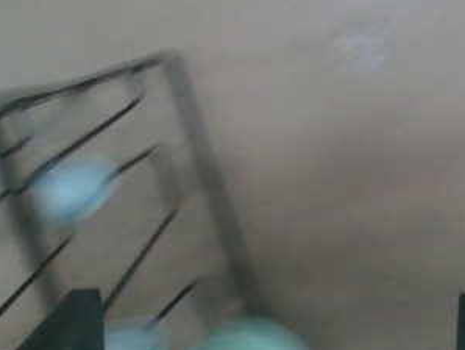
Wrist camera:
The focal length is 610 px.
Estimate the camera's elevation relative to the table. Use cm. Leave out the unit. 36.8
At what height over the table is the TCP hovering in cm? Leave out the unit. 21.1
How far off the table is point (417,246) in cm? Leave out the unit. 0.0
